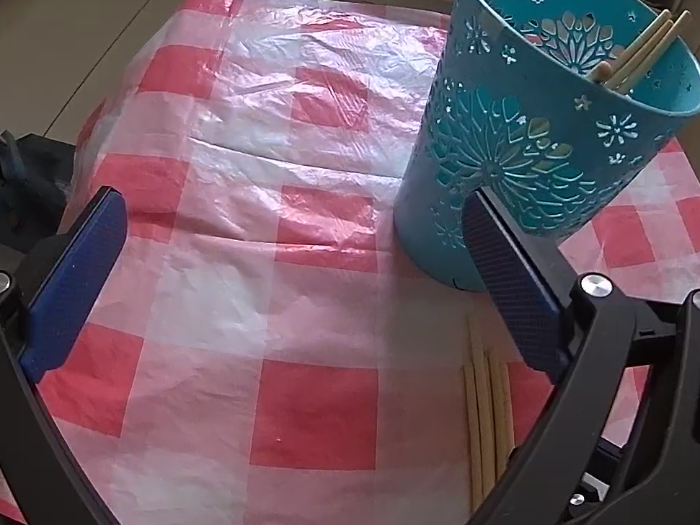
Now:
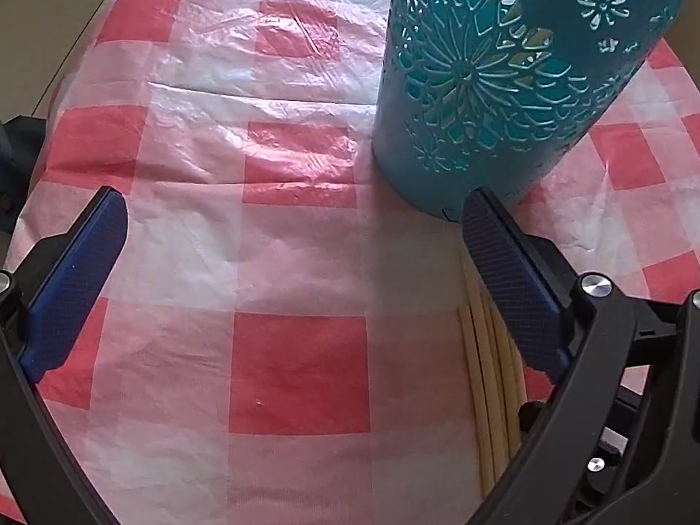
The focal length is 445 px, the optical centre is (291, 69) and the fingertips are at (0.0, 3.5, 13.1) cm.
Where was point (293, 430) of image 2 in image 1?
[307, 465]
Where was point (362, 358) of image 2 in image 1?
[373, 405]
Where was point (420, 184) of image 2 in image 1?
[437, 256]
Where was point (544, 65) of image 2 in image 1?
[561, 171]
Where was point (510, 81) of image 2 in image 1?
[530, 181]
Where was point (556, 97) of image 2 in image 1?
[567, 196]
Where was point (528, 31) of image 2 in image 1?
[552, 144]
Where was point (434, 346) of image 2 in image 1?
[438, 398]
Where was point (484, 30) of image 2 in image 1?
[515, 139]
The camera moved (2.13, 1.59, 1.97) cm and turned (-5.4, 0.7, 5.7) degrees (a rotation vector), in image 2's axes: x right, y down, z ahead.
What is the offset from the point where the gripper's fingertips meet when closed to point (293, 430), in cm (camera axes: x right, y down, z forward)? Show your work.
In image 1: (307, 465)
Lens distortion: too large to triangulate
Depth ≈ 13.3 cm
Right of the camera ≈ 0.1 cm
Down from the camera ≈ 14.3 cm
From the fingertips = (right, down, depth) − fingertips = (0.1, 14.3, 13.3) − (0.0, 3.5, 13.1) = (0.1, 10.8, 0.2) cm
Would the fingertips close on that exact spot? no
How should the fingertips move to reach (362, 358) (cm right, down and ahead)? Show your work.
In image 1: (373, 405)
Lens distortion: too large to triangulate
Depth ≈ 15.8 cm
Right of the camera ≈ 3.0 cm
Down from the camera ≈ 12.2 cm
From the fingertips = (right, down, depth) − fingertips = (3.0, 12.2, 15.8) − (0.0, 3.5, 13.1) = (3.0, 8.7, 2.7) cm
Would the fingertips close on that exact spot? no
